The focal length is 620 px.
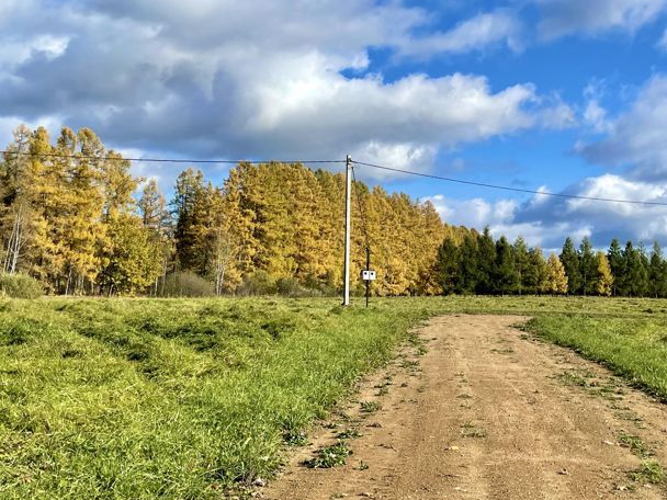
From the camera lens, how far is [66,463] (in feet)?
22.0

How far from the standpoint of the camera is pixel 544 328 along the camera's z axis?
24.7m

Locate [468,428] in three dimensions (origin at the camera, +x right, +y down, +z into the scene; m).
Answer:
(1.93, 2.52, 8.82)

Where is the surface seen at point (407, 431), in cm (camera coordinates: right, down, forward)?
(104, 251, 873)

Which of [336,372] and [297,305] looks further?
[297,305]

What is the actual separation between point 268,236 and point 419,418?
176ft

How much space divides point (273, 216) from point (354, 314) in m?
35.6

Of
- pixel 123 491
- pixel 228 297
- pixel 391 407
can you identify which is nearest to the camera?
pixel 123 491

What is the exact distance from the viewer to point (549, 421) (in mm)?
9096

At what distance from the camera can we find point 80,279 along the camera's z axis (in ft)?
190

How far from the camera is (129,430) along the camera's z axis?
26.1ft

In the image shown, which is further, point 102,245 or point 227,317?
point 102,245

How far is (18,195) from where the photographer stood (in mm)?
50198

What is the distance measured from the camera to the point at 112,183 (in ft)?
179

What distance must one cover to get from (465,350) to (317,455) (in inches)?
437

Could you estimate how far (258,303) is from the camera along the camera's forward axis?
111 ft

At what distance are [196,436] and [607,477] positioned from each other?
4715mm

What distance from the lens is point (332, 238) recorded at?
7554cm

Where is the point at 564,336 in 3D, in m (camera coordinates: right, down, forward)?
(8.00, 3.00, 21.06)

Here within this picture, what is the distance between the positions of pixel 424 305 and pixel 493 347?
28210mm

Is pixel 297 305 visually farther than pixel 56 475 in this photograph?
Yes

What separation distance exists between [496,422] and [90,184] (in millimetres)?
47201

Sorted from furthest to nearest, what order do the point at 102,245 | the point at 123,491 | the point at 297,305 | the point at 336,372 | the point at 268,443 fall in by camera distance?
the point at 102,245 > the point at 297,305 > the point at 336,372 > the point at 268,443 > the point at 123,491
